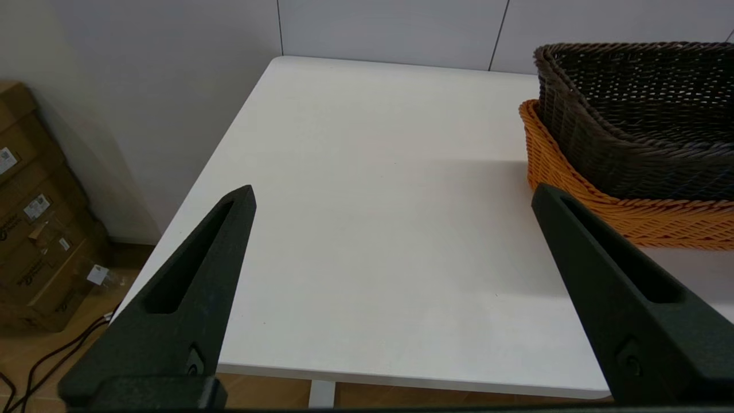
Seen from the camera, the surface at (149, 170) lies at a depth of 92.1 cm.
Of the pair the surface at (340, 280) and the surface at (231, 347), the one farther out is the surface at (340, 280).
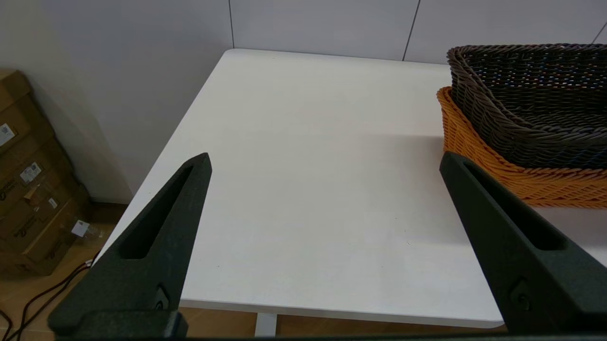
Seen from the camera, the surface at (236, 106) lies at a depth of 52.0 cm.
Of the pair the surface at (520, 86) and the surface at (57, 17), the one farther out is the surface at (57, 17).
